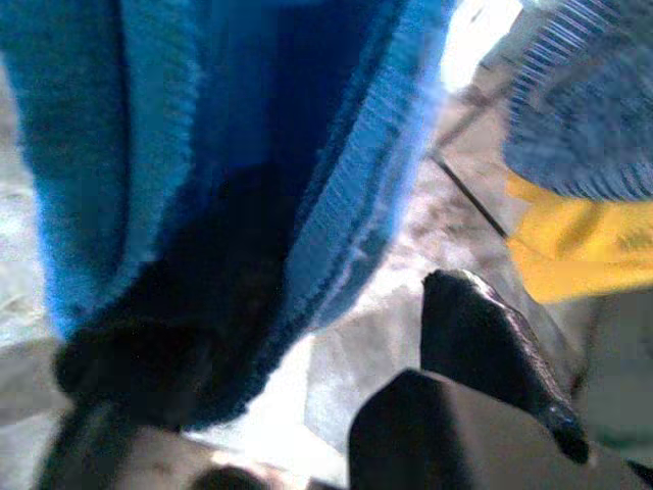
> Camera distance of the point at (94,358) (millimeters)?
58 mm
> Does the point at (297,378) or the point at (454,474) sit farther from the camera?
the point at (297,378)
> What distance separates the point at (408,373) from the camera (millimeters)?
74 mm
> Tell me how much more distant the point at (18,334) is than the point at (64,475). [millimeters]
707 mm
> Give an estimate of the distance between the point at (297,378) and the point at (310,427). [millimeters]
91 mm
